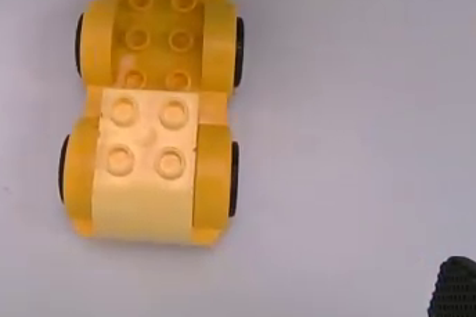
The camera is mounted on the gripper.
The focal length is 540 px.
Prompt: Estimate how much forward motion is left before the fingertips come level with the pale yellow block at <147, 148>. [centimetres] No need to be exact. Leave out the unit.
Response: 8

